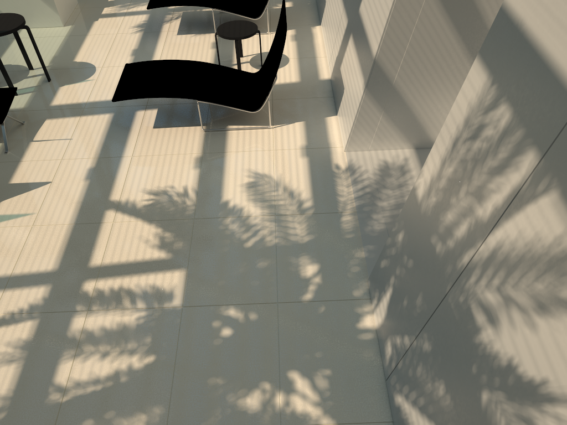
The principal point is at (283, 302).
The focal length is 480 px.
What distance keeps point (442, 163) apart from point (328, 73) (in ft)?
14.1

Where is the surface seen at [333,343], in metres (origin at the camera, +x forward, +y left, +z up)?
(3.88, -0.40, -0.33)

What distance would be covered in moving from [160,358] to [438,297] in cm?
217

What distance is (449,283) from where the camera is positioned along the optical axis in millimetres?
2835

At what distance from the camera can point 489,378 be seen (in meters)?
2.36

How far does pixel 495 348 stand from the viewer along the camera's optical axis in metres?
2.33

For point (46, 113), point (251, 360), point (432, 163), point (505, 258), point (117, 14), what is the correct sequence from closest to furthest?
point (505, 258) → point (432, 163) → point (251, 360) → point (46, 113) → point (117, 14)

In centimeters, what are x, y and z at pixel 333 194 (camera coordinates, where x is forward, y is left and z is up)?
(505, -52, 113)

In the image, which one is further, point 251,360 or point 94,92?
point 94,92

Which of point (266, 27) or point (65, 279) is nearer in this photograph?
point (65, 279)

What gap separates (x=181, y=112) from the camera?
6.17 metres

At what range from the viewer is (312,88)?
21.1 feet

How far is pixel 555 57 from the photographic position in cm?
211

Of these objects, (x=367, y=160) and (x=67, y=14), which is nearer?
(x=367, y=160)

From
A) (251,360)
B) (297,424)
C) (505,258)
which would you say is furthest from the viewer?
(251,360)

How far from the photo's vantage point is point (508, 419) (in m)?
2.19

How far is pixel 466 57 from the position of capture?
472cm

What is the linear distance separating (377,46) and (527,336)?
12.0ft

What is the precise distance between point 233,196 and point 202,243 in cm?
74

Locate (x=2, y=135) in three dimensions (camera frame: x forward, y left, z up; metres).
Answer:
(5.97, 3.47, 2.07)

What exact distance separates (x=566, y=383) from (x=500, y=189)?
1037 millimetres

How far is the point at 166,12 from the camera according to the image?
26.9 feet

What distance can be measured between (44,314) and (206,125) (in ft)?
10.2
